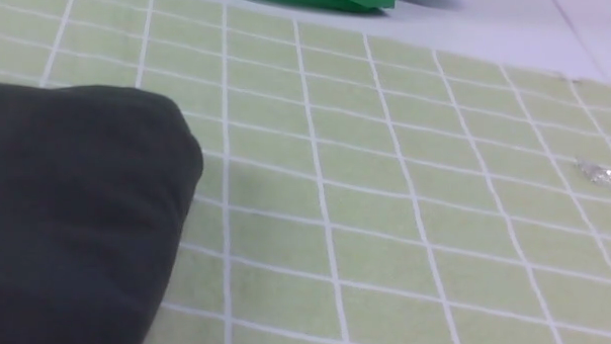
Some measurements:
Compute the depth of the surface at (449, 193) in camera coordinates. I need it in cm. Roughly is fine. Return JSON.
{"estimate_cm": 49}

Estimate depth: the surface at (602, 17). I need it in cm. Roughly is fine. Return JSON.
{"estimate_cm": 82}

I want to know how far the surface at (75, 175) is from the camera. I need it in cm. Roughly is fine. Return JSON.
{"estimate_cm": 34}

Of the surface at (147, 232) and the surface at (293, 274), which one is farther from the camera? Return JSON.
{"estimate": "surface at (293, 274)"}

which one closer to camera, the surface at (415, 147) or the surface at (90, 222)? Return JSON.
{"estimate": "surface at (90, 222)"}

